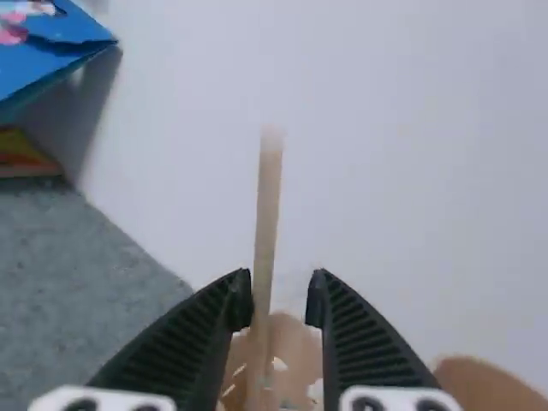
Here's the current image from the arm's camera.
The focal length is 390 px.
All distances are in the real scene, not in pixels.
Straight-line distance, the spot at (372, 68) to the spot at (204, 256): 10 inches.
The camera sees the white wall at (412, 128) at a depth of 13 inches.
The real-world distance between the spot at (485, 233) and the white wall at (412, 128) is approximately 4 inches.
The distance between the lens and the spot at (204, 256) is 17 inches.
